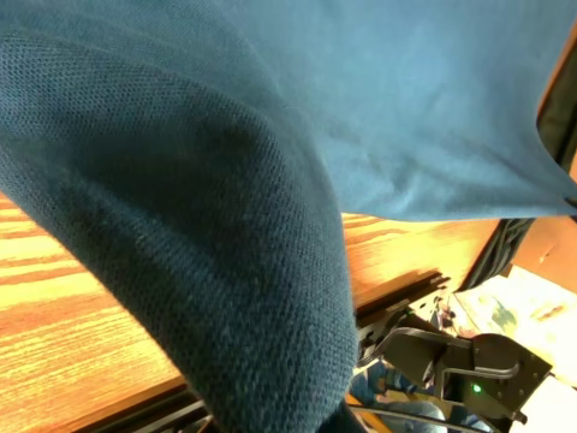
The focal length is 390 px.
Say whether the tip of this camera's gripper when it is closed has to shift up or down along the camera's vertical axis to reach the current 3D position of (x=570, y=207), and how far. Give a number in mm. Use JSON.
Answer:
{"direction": "up", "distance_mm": 45}

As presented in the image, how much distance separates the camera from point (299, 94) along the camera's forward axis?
24.9 centimetres

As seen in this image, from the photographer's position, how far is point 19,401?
0.203 m

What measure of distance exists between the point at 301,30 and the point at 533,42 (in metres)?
0.366

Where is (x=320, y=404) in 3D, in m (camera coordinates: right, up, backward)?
(0.005, -0.030, -0.061)

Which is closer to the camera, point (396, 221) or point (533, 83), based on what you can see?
point (396, 221)

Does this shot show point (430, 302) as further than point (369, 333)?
Yes

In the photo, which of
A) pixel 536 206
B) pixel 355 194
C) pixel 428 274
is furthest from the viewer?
pixel 428 274

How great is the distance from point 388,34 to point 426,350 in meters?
0.297

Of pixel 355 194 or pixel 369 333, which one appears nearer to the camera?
pixel 355 194

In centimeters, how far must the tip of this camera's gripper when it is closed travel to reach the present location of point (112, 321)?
16.3

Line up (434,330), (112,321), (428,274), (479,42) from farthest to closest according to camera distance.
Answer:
1. (428,274)
2. (434,330)
3. (479,42)
4. (112,321)

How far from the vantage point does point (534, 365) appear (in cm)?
35.8

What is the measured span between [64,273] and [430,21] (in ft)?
1.036

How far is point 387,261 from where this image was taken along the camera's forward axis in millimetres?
425

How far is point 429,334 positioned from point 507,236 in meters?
0.366

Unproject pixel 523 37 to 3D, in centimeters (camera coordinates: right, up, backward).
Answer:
(26.2, 19.9, -43.2)

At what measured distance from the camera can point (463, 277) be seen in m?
0.638

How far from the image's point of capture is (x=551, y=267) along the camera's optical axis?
0.791 m

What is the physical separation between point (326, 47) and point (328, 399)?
0.770 ft

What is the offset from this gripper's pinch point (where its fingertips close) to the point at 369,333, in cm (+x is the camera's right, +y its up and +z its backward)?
(8.5, -8.7, -30.6)

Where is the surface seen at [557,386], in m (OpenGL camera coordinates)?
(0.245, -0.155, -0.352)

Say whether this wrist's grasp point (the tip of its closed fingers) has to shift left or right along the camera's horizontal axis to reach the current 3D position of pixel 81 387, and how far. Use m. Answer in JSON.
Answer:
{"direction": "left", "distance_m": 0.120}

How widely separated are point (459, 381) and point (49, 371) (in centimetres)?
34.2

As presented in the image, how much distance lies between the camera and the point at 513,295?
7.706 ft

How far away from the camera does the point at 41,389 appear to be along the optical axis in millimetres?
208

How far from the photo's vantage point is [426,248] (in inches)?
19.02
